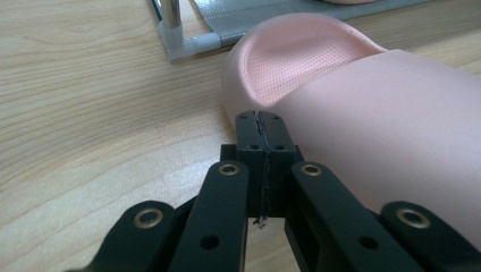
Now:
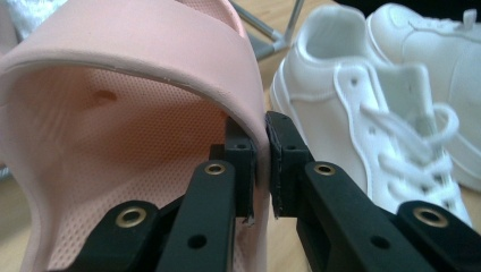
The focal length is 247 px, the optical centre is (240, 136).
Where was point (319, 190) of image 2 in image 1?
on the gripper
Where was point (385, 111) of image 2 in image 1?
out of view
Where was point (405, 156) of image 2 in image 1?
out of view
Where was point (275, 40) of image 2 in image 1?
out of view
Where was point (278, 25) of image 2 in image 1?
out of view
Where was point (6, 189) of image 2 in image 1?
[363, 25]
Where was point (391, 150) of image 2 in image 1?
out of view
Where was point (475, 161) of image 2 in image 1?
out of view
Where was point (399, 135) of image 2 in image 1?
out of view
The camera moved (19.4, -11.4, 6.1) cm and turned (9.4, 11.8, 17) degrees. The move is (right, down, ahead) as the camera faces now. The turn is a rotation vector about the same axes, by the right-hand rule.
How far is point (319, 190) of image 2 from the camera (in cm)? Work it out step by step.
Match in image 1: it moves with the camera, so can't triangulate
Estimated depth: about 6.5 cm
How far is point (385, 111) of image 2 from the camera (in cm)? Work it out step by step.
Match in image 1: out of view, so can't triangulate
Estimated depth: about 13.6 cm
